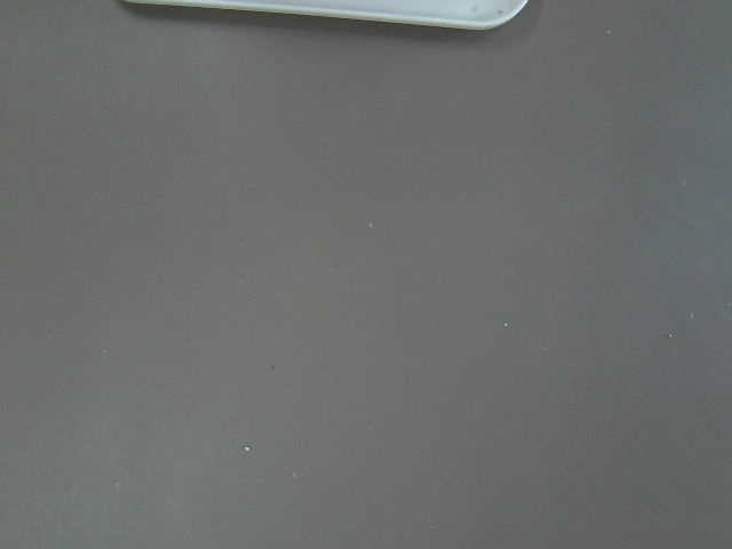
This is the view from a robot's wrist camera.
What distance separates the surface at <675, 460> from the camera (cm)?

35.6 centimetres.

For this image, determine the depth of the surface at <34, 289>. Measure in cm.

39.2 centimetres from the camera.

Estimate, in the real 3D scene, the distance from the surface at <386, 260> to the surface at <675, 460>. Measure in cm.

~23.7 centimetres

Compute the norm of the vector from the surface at <158, 395> to the surface at <158, 470>. Measure in cm.

Close to 5.5 centimetres.

